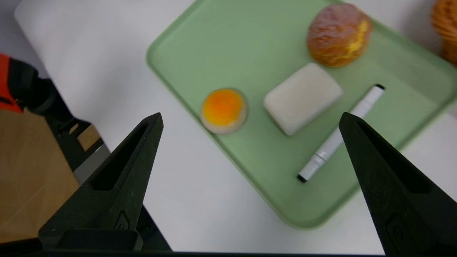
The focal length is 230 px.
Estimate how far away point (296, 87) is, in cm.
29.4
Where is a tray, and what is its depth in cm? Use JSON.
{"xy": [230, 45], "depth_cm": 36.8}
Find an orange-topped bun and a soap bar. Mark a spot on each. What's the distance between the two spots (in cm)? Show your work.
Orange-topped bun: pixel (340, 28), depth ≈ 26.8 cm
Soap bar: pixel (308, 92), depth ≈ 28.8 cm
Offset in the image plane ≈ 7.8 cm
Depth offset = 28.8 - 26.8 = 2.0 cm
Total distance = √(offset in the image plane² + depth offset²) = √(7.8² + 2.0²) = 8.1 cm
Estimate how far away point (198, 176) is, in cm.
33.0
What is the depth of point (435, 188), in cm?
7.3
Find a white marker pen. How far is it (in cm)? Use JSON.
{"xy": [326, 151], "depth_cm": 27.6}
